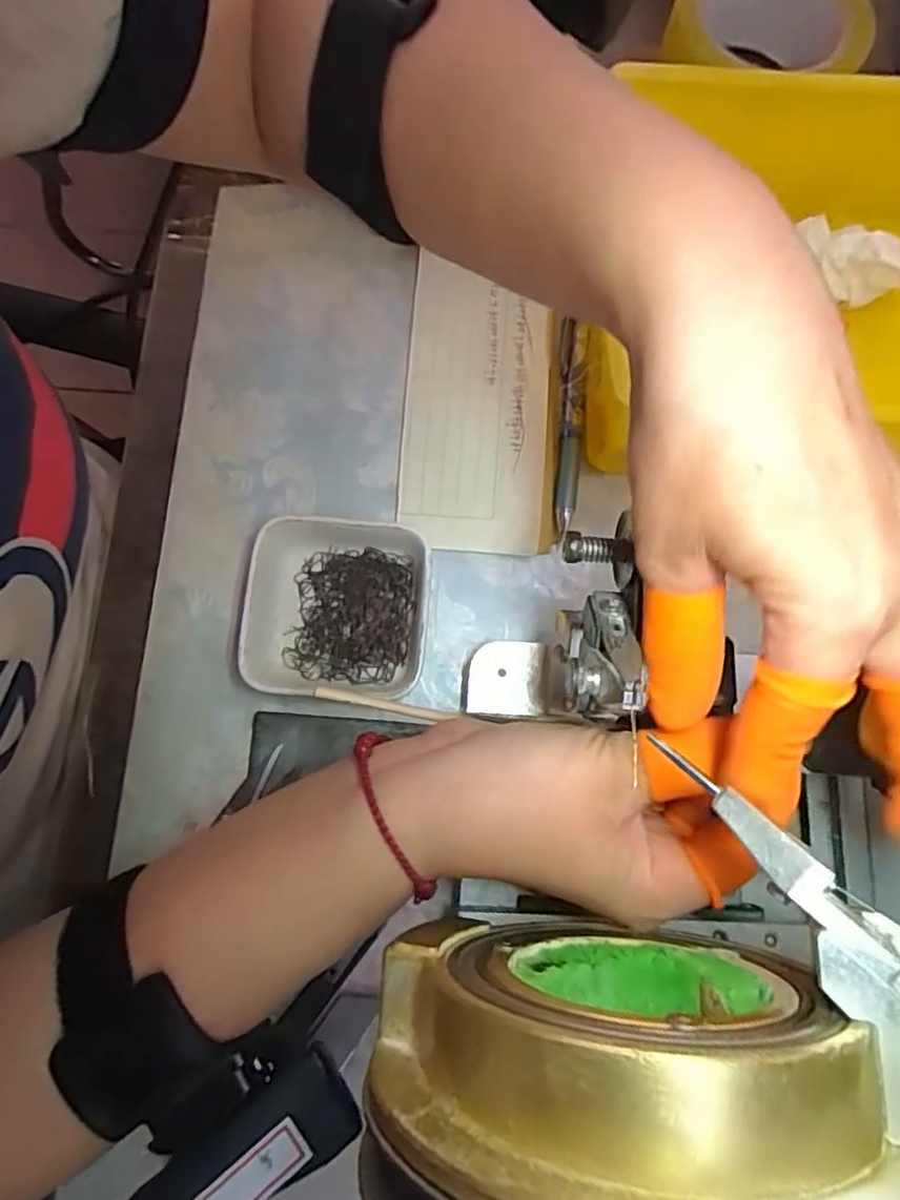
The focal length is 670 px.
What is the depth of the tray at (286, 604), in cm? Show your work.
Edges: (241, 609), (426, 609)
Physical size ≈ 8.5 cm
Apparent size = 426 − 241 = 185 px
Depth = focal length × physical size / apparent size = 670 × 8.5 / 185 = 30.8 cm
